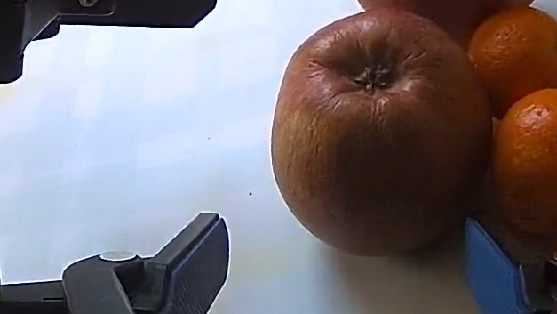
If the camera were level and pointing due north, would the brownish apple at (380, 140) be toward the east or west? East
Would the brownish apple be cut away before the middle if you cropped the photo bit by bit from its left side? No
